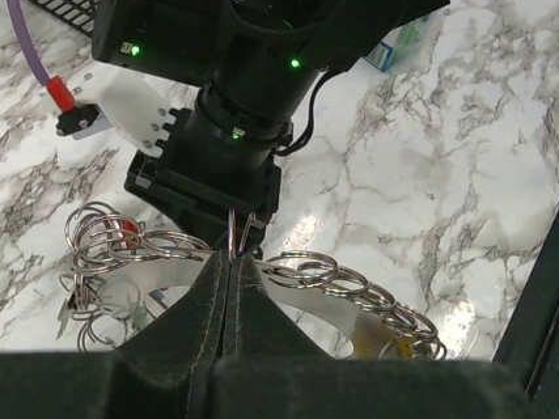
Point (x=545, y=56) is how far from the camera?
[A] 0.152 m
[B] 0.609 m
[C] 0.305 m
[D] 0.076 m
B

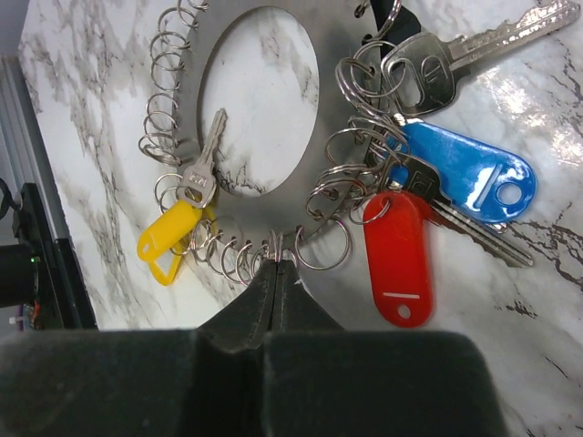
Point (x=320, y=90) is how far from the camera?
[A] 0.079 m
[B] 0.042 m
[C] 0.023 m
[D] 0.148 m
D

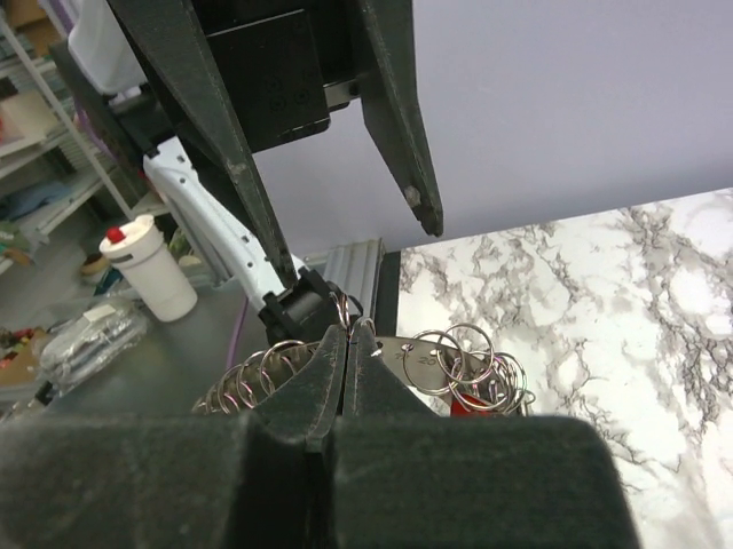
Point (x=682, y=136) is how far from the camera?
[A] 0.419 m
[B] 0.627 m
B

